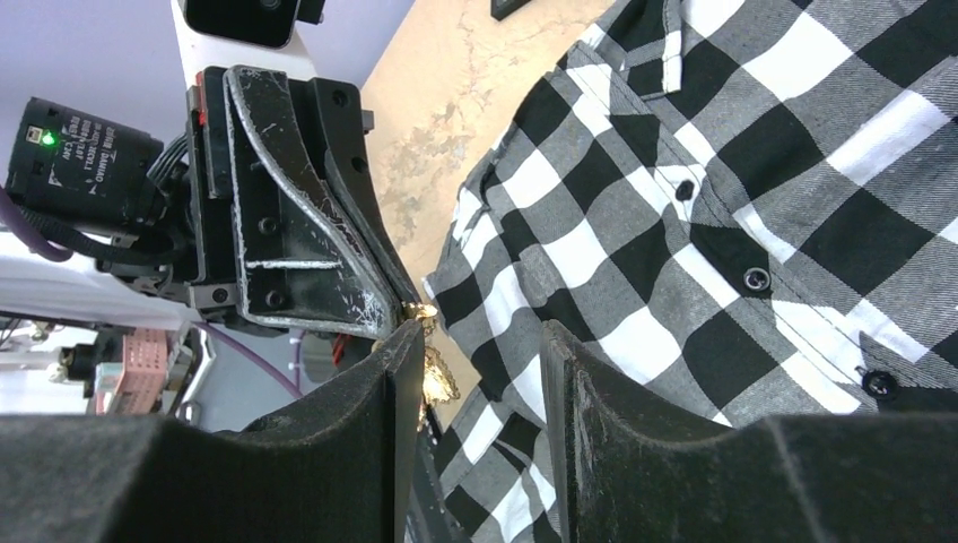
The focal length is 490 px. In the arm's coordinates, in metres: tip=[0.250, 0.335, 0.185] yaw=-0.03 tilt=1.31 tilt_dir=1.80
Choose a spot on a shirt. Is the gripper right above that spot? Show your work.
Shirt: pixel (706, 206)
Spot straight below the gripper: (693, 375)
Error right in the picture ≈ 0.023 m
Error up in the picture ≈ 0.086 m
Picture right, in the arm's axes = (cos(yaw), sin(yaw)) = (cos(-0.03), sin(-0.03)) = (1.000, -0.030)
Picture up, in the arm's axes = (-sin(yaw), cos(yaw)) = (0.030, 1.000)
Move = error right × picture right + error up × picture up = 0.023 × (1.000, -0.030) + 0.086 × (0.030, 1.000) = (0.026, 0.085) m
New position = tip + move = (0.250, 0.335) + (0.026, 0.085) = (0.276, 0.420) m
Length of the move = √(0.026² + 0.085²) = 0.089 m
Lined up (within 0.02 m)? 0.089 ≥ 0.02, so no
